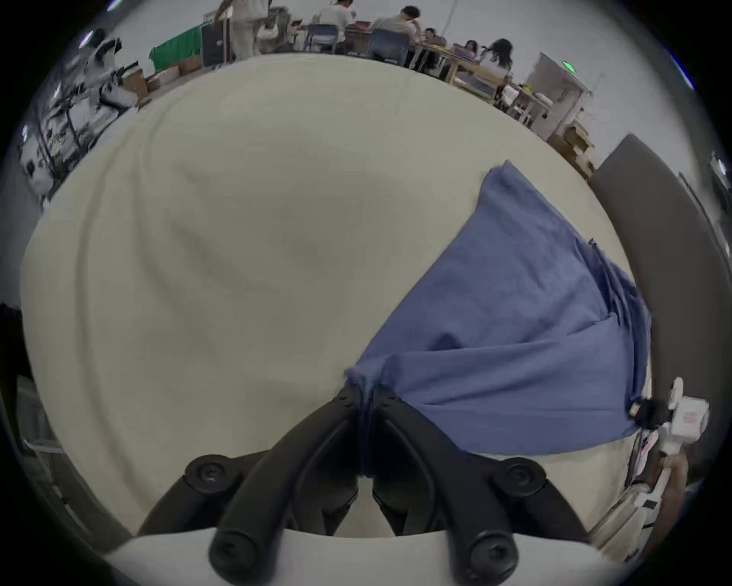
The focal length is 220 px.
**Question:** If you measured straight from point [504, 138] to point [488, 133] with a ruler, what would you get? Roughly is fine.
**Answer:** 0.07 m.

**Question:** what is distance of point [504, 138] to the camera
Roughly is fine.
**Answer:** 0.37 m.

**Question:** How far does the camera sit from point [488, 133]? Roughly is fine.
**Answer:** 0.35 m.

